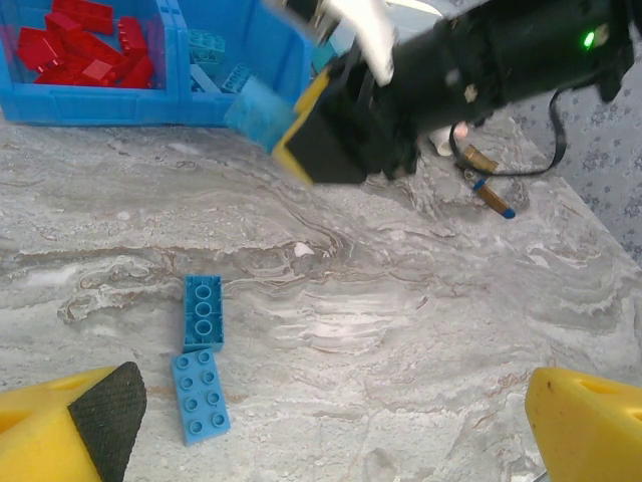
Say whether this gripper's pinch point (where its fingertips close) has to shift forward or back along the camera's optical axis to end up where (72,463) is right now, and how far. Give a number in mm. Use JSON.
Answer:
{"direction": "back", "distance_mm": 22}

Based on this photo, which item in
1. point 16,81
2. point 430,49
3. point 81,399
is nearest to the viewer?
point 81,399

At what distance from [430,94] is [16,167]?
0.38 meters

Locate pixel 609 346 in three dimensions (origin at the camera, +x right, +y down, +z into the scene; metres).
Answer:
(0.375, 0.139, 0.515)

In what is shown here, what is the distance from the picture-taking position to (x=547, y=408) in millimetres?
84

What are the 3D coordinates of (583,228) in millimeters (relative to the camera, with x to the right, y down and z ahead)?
(437, -23, 661)

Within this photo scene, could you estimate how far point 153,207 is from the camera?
39.2 cm

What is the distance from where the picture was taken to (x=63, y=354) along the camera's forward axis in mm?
293

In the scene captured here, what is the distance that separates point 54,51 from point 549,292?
65.2 centimetres

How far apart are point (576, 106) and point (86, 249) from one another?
0.87 metres

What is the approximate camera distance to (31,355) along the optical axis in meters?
0.28

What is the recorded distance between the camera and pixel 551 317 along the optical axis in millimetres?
507

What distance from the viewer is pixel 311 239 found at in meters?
0.44

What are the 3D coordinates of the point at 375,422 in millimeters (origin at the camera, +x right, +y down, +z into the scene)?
(44, 161, 350)

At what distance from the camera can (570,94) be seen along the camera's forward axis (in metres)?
0.78

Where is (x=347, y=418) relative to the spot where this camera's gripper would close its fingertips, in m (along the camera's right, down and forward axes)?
(0.018, 0.119, 0.250)

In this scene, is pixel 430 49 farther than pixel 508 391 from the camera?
No

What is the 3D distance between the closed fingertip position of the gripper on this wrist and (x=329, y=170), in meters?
0.18

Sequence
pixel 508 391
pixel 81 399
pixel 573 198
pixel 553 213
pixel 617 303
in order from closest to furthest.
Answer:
pixel 81 399 → pixel 508 391 → pixel 617 303 → pixel 553 213 → pixel 573 198

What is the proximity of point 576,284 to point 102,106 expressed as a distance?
0.64 metres

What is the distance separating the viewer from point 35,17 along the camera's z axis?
1.538 feet

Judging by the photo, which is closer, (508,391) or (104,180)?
(104,180)

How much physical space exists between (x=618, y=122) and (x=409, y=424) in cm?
69.8

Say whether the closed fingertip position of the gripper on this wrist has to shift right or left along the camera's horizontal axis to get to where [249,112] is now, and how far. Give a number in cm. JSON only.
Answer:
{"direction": "left", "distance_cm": 5.4}

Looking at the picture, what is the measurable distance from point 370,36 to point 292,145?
0.248 ft

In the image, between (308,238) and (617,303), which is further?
(617,303)

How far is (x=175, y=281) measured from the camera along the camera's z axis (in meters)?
0.36
